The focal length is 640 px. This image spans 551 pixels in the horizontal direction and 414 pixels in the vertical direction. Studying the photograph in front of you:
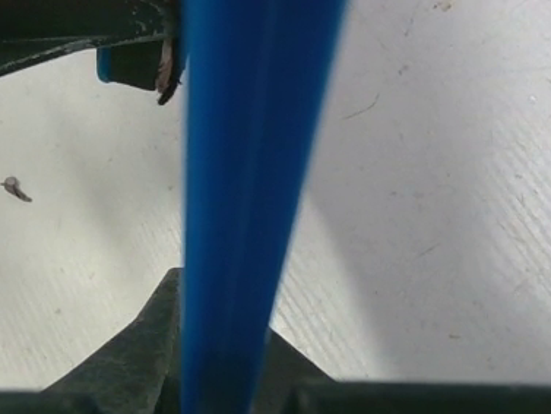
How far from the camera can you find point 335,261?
284mm

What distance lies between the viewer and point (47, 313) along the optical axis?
32.6cm

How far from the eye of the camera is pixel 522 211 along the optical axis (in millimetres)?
264

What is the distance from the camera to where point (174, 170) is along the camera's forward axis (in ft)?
1.033

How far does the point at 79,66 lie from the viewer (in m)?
0.342

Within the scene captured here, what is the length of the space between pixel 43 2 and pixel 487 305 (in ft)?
0.660

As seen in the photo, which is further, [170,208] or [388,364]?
[170,208]

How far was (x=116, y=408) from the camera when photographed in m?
0.070

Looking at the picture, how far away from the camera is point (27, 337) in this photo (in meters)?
0.328

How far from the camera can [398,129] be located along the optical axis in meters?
0.285

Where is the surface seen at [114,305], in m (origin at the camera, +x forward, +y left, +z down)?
(0.314, 0.082, 0.049)

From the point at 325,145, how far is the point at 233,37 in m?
0.247

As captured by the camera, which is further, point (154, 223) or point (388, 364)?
point (154, 223)

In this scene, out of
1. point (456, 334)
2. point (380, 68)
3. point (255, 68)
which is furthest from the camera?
point (380, 68)

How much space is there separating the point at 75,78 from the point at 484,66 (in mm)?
209

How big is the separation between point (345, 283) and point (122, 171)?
12.9cm

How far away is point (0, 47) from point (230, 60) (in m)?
0.140

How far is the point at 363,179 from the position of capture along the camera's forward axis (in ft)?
0.938

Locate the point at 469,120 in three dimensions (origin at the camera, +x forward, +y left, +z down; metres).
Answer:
(0.276, -0.081, -0.036)

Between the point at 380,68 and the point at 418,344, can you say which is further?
the point at 380,68

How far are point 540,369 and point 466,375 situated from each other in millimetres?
27

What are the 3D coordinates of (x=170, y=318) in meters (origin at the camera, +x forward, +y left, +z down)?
(0.109, 0.018, 0.019)

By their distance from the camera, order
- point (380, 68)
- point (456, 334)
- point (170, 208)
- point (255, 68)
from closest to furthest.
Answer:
point (255, 68) < point (456, 334) < point (380, 68) < point (170, 208)
